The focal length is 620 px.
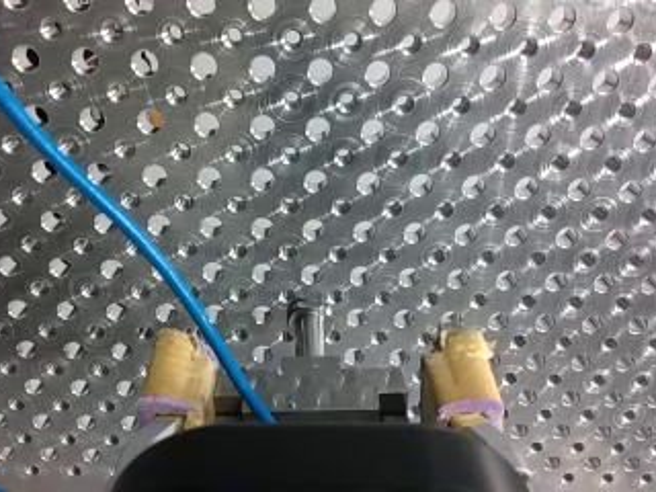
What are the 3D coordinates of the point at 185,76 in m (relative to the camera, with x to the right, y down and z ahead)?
(-0.049, -0.058, 0.213)

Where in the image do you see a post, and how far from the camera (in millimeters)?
[308,316], 247 millimeters

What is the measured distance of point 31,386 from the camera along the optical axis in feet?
0.881

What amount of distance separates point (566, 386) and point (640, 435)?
5.1cm

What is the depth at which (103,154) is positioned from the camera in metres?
0.223

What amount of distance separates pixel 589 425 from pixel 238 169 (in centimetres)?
20.1

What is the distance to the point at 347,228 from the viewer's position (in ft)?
0.788

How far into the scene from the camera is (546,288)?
256 millimetres

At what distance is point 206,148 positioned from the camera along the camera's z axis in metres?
0.224

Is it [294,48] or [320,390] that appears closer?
[320,390]

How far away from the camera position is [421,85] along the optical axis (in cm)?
21.7

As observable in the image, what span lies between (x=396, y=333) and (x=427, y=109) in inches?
3.74

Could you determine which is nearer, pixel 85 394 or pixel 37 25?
pixel 37 25

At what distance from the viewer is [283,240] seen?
242mm

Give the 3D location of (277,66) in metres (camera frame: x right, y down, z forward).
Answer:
(-0.017, -0.061, 0.212)

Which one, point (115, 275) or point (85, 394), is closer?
point (115, 275)

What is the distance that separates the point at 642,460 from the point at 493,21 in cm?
22.3

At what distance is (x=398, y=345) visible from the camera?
26.5 cm
